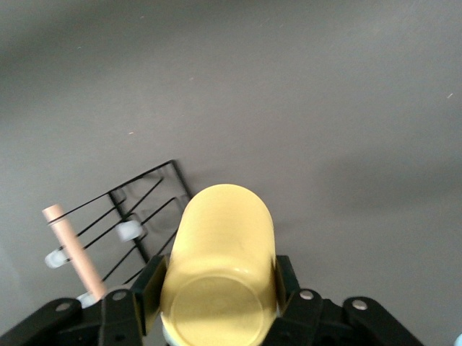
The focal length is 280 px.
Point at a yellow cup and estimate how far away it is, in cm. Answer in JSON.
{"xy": [219, 295], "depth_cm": 12.9}
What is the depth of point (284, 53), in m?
0.37
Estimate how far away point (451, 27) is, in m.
0.33
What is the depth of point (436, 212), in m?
0.38
